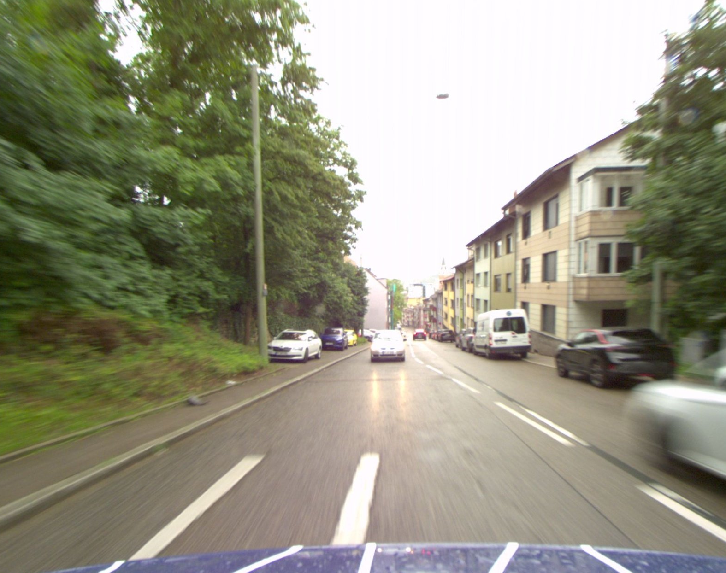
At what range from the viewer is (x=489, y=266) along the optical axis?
37663 millimetres

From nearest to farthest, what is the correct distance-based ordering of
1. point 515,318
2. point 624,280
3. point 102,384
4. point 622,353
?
point 102,384 < point 622,353 < point 624,280 < point 515,318

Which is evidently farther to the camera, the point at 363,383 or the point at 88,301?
the point at 363,383

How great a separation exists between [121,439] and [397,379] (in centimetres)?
875

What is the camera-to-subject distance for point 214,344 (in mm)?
14081

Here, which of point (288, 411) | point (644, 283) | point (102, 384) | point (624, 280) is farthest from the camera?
point (624, 280)

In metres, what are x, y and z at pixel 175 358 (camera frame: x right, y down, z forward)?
(-4.64, 1.83, 10.40)

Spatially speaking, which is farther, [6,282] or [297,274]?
[297,274]

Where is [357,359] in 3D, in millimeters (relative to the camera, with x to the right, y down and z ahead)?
(-257, 4133, 23050)

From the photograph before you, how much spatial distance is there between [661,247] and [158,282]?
13.7 m

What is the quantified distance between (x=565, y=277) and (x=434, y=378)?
981 cm

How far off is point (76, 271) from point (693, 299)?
14976mm

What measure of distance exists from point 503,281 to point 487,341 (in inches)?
499

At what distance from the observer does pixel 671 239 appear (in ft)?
42.3

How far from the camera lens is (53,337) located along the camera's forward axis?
8360mm

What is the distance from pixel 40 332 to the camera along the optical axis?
7642 mm

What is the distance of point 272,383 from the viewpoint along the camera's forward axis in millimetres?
12577

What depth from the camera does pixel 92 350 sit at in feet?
29.8

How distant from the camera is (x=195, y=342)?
12.8 metres

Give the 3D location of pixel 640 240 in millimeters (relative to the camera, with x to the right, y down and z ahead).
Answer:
(8591, -1386, 12991)

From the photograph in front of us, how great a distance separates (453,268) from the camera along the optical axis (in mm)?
58590

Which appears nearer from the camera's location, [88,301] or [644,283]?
[88,301]

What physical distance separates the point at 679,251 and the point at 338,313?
31.8 meters
